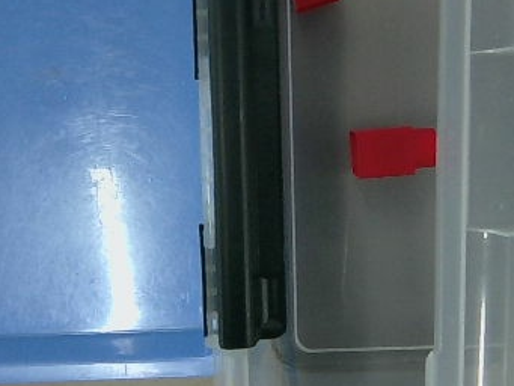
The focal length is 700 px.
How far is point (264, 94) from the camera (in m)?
0.315
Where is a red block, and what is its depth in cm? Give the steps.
Pixel: (388, 151)
Edges: (392, 129), (395, 175)
Apparent size = √((395 - 392)² + (175 - 129)²) = 46 px
Physical size ≈ 3.0 cm
Distance = focal length × physical size / apparent size = 700 × 3.0 / 46 = 45.7 cm
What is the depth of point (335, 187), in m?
0.484
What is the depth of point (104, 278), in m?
0.488
